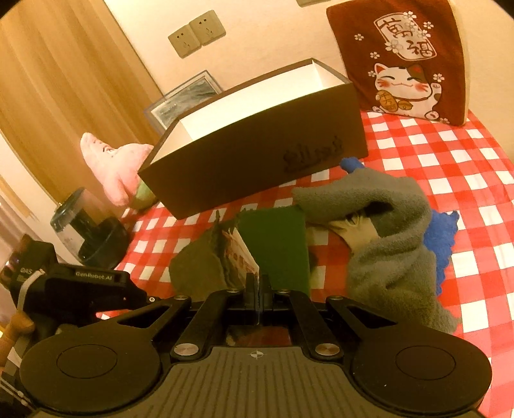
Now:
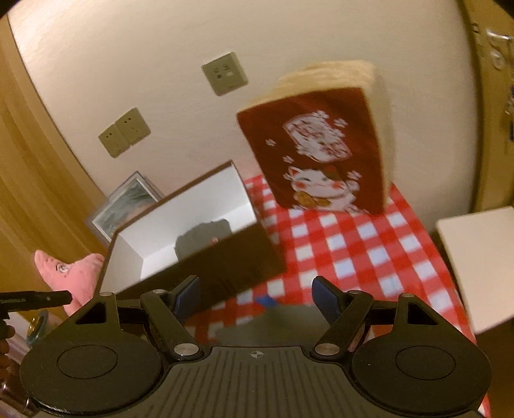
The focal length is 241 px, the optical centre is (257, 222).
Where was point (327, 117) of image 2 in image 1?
[416, 18]
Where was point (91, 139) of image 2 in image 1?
[159, 40]
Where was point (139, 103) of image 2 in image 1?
[217, 5]
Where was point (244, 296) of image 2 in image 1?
[320, 174]
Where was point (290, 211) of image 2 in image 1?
[369, 113]
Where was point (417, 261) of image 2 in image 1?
[497, 168]
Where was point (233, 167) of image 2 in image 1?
[313, 64]
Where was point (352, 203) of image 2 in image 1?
[434, 108]
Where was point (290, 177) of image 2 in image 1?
[375, 74]
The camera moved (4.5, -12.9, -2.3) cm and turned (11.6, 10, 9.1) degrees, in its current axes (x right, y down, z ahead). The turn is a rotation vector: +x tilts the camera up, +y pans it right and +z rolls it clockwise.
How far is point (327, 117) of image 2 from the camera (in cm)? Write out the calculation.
In image 1: (416, 18)
Lens distortion: too large to triangulate
Depth by eye ≈ 30.0 cm
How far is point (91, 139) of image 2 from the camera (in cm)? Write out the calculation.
In image 1: (159, 40)
Lens distortion: too large to triangulate
Depth by eye ≈ 59.0 cm
